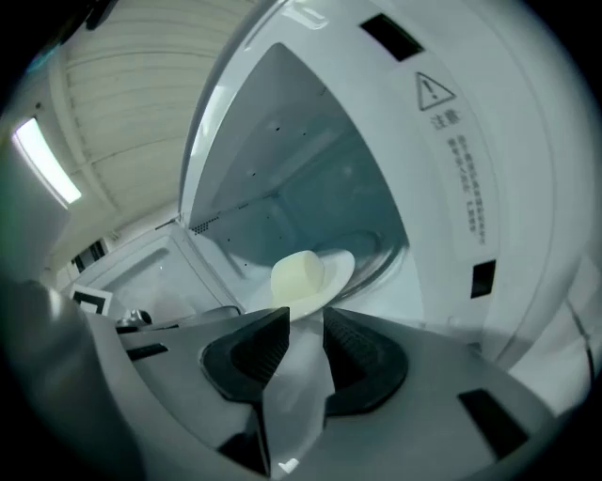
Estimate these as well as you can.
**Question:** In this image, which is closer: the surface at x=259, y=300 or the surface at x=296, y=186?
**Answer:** the surface at x=259, y=300

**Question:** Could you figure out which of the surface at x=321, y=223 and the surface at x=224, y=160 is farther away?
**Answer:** the surface at x=321, y=223

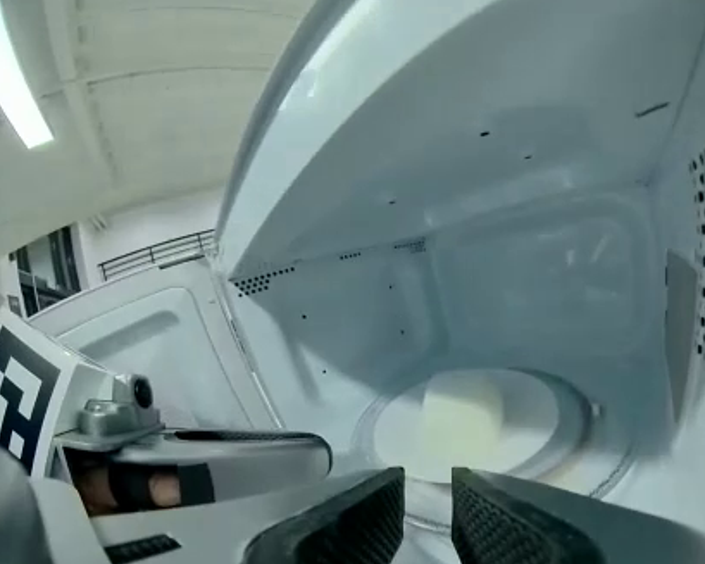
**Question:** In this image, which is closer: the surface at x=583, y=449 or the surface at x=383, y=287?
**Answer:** the surface at x=583, y=449

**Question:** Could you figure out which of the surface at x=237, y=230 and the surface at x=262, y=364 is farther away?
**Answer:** the surface at x=262, y=364

